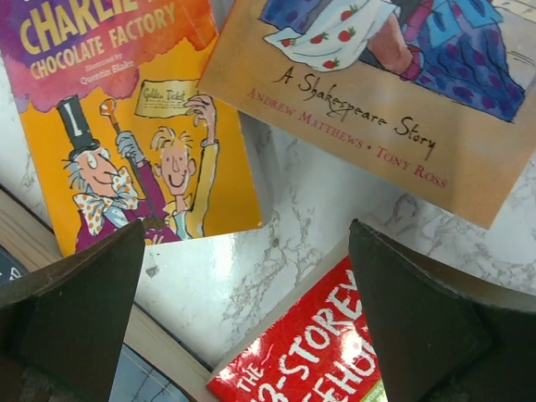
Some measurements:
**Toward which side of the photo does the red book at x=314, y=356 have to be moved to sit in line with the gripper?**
left

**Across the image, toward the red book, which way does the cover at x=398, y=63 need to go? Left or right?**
left

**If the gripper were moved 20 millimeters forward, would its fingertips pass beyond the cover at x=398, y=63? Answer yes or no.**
no

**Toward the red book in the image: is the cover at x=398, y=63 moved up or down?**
down

